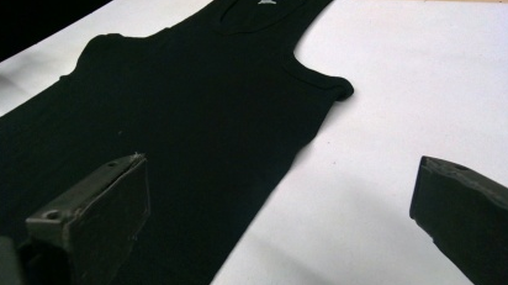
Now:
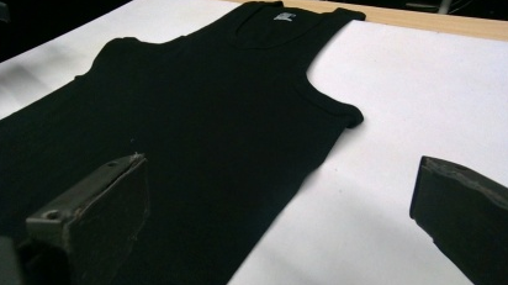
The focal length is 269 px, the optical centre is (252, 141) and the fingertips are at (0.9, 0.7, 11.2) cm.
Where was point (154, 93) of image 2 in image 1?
[141, 85]
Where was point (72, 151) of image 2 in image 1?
[60, 148]
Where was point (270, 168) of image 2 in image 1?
[261, 146]
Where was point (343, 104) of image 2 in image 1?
[333, 78]
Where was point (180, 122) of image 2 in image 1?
[168, 111]
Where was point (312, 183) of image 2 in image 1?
[305, 157]
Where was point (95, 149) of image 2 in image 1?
[83, 145]
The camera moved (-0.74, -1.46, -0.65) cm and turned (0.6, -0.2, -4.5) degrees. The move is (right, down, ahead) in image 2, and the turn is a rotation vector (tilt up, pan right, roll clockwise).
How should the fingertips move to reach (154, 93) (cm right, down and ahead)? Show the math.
Match in image 1: (141, 85)
Lens distortion: small
Without the rotation = (141, 85) rotated by (-0.6, 0.2, 4.5) degrees = (147, 80)
Shift in y = 80 - 93 = -13 px
Pixels from centre = 80 - 141 = -61 px
Depth = (focal length × move down - pixels from centre × move ahead) / shift = (269 × (-1.46) - (-61) × (-0.65)) / (-13) = (-392.74 - 39.65) / (-13) = -432.39 / (-13) = 33.3 cm
Right of the camera ≈ -12.2 cm
Down from the camera ≈ -6.1 cm
From the fingertips = (right, down, depth) - fingertips = (-12.2, -6.1, 33.3) - (0.9, 0.7, 11.2) = (-13.1, -6.8, 22.1) cm
Between the fingers? no
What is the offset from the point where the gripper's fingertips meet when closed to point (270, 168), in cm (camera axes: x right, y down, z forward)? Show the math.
Match in image 1: (261, 146)
Lens distortion: small
Without the rotation = (261, 146) rotated by (-0.6, 0.2, 4.5) degrees = (261, 150)
Shift in y = 150 - 168 = -18 px
Pixels from centre = 150 - 141 = 9 px
Depth = (focal length × move down - pixels from centre × move ahead) / shift = (269 × (-1.46) - 9 × (-0.65)) / (-18) = (-392.74 - (-5.85)) / (-18) = -386.89 / (-18) = 21.5 cm
Right of the camera = (x - centre x) × depth / focal length = (270 - 252) × 21.5 / 269 = 1.4 cm
Down from the camera = (y - centre y) × depth / focal length = (168 - 141) × 21.5 / 269 = 2.2 cm
From the fingertips = (right, down, depth) - fingertips = (1.4, 2.2, 21.5) - (0.9, 0.7, 11.2) = (0.5, 1.5, 10.3) cm
Between the fingers? no
